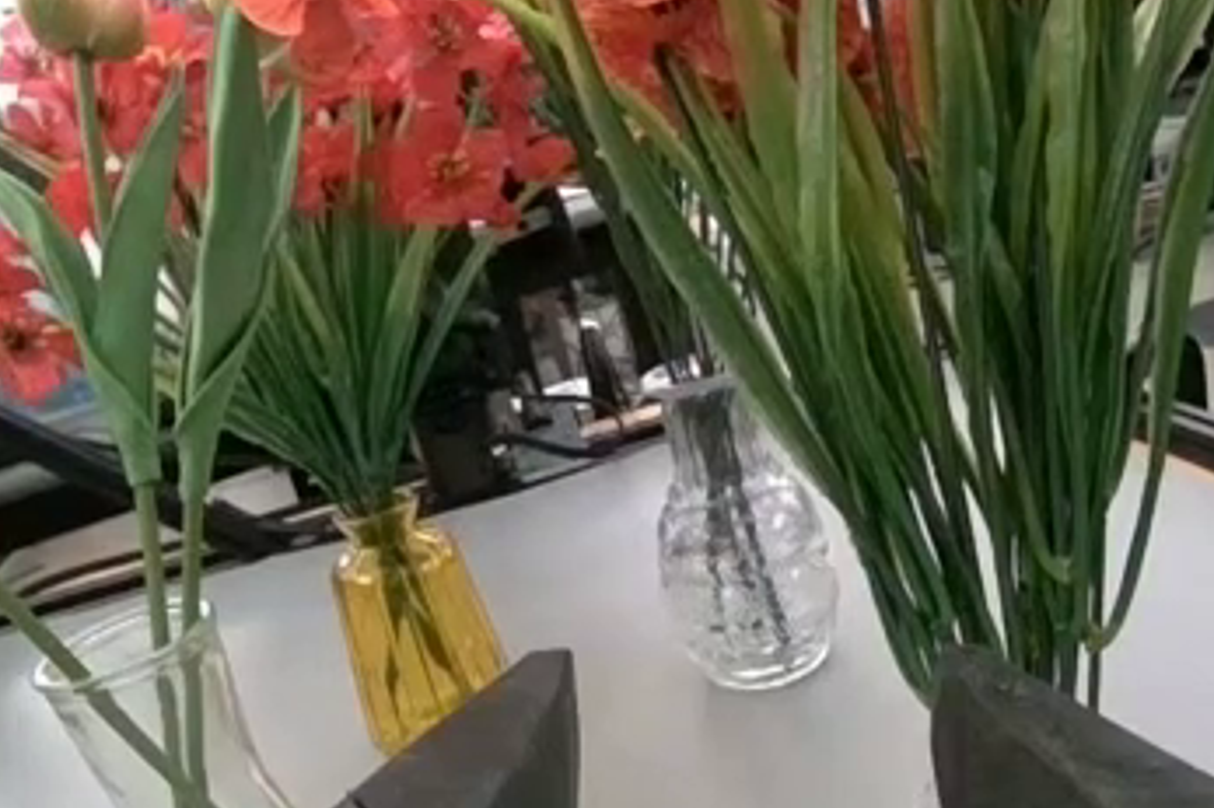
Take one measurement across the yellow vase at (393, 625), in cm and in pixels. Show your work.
True span: about 5.8 cm
Edges: (347, 641), (476, 598)
Span in the image = sqrt((476 - 347)^2 + (641 - 598)^2) = 136 px
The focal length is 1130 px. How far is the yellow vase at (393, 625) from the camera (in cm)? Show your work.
Distance = focal length * true span / span in the image = 1130 * 5.8 / 136 = 48.2 cm
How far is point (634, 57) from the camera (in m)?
0.178
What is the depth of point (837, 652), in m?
0.481
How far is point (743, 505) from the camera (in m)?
0.454
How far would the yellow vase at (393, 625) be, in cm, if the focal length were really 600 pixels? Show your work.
Distance = focal length * true span / span in the image = 600 * 5.8 / 136 = 25.6 cm
